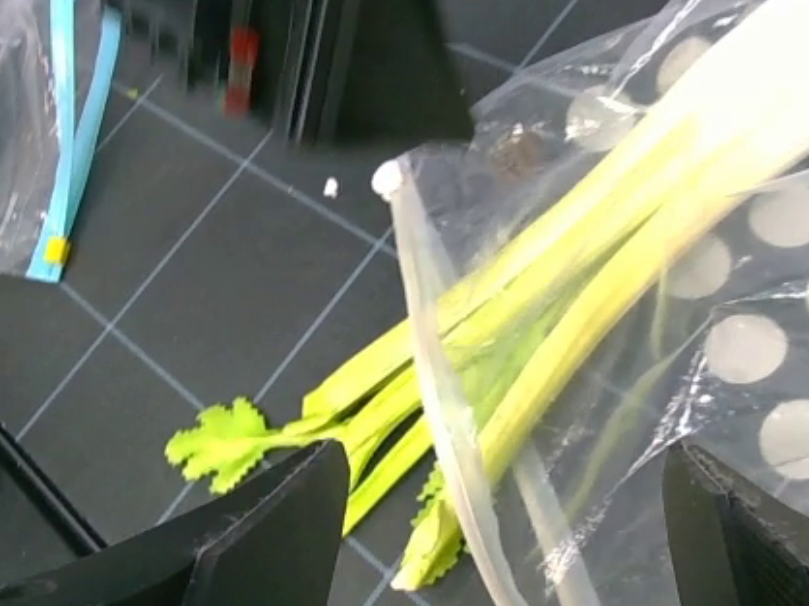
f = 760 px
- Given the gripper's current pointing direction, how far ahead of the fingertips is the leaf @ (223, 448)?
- 10.5 centimeters or so.
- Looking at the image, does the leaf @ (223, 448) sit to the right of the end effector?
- No
